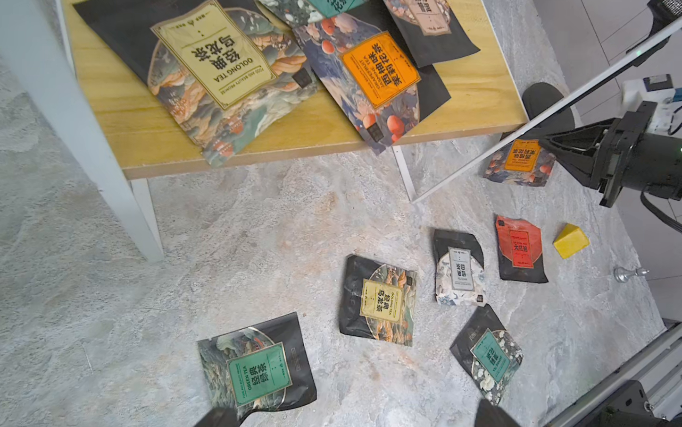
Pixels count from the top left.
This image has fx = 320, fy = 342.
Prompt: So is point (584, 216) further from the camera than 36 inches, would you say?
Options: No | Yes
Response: No

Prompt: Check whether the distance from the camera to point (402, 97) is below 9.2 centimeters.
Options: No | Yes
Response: No

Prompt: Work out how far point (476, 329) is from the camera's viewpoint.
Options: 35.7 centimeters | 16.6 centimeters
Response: 35.7 centimeters

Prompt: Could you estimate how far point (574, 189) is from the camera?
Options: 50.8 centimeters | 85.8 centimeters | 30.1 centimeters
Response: 50.8 centimeters

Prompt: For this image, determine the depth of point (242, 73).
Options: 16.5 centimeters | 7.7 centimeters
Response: 16.5 centimeters

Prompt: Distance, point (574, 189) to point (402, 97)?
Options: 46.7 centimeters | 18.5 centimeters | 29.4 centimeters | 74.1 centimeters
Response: 46.7 centimeters

